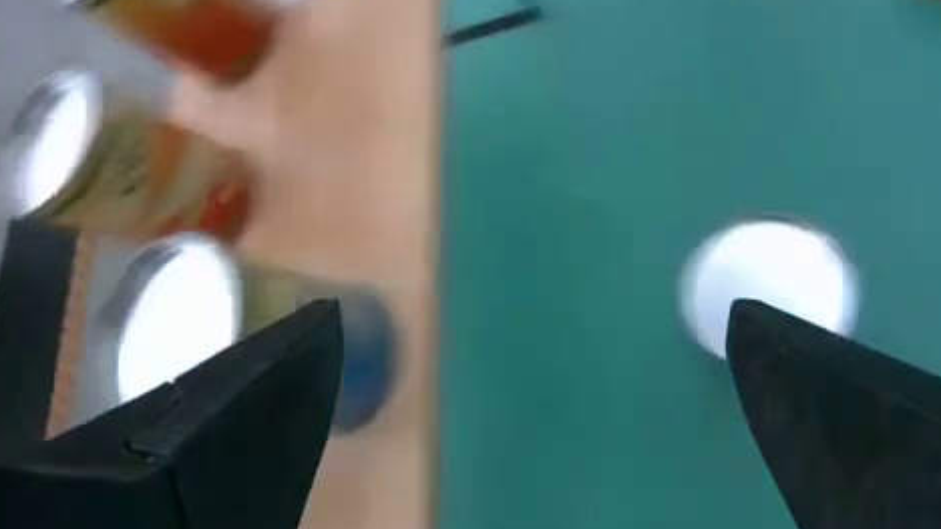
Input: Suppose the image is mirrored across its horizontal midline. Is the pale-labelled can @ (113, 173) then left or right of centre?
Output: left
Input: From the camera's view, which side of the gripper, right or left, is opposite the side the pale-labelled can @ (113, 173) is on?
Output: right
